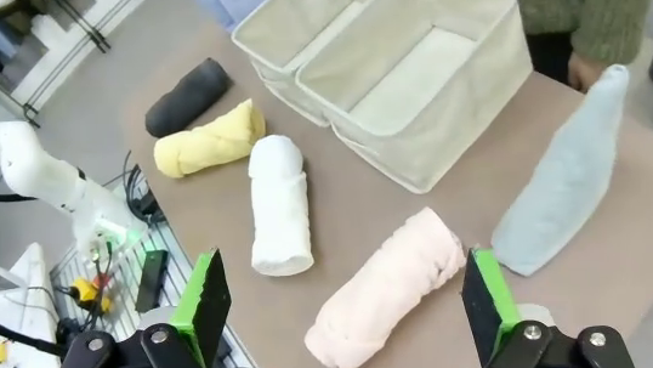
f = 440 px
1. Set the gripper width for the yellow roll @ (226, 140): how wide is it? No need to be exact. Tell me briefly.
About 8cm, judging by the image.
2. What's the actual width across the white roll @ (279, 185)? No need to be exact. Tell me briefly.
Close to 8cm.
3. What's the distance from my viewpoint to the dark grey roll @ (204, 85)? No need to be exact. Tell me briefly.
About 89cm.
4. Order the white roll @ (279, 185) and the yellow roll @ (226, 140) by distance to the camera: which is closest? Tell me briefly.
The white roll.
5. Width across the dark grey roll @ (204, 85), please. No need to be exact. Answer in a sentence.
I'd say 8cm.
